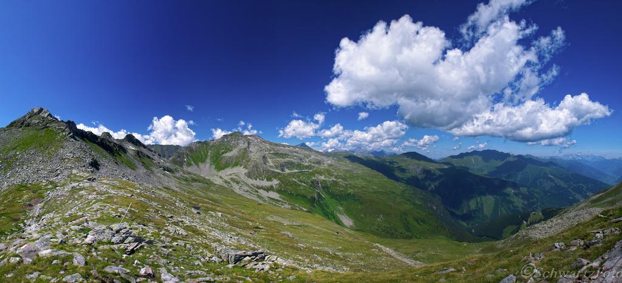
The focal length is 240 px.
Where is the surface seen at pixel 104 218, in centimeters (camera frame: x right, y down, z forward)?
(-3136, 1178, 3725)

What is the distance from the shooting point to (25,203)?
2159 inches

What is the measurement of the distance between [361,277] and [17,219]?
63.8 meters

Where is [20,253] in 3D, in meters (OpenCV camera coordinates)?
(-22.47, 8.66, 18.94)

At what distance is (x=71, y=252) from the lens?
20.8m

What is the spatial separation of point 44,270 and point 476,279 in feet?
122

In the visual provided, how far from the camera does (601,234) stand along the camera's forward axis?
22.2 metres

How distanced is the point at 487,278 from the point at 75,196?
247 feet

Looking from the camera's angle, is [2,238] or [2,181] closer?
[2,238]

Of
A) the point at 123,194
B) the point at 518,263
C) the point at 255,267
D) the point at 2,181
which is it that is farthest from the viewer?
the point at 2,181

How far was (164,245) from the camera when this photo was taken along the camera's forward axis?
3234 cm

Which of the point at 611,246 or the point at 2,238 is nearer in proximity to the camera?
the point at 611,246

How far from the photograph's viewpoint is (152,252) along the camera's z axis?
2805 cm

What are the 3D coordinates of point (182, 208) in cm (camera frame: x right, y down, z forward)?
(-3757, 1963, 7162)

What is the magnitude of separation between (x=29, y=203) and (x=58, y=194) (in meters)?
5.58

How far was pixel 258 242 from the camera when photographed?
212 feet

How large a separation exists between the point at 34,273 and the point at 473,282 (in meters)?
36.7

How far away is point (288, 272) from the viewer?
32562mm

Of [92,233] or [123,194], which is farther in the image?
[123,194]

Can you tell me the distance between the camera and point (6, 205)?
5366cm

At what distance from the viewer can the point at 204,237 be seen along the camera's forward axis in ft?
151

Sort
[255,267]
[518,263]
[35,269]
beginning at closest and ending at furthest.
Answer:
[35,269] → [518,263] → [255,267]

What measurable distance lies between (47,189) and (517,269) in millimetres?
98257
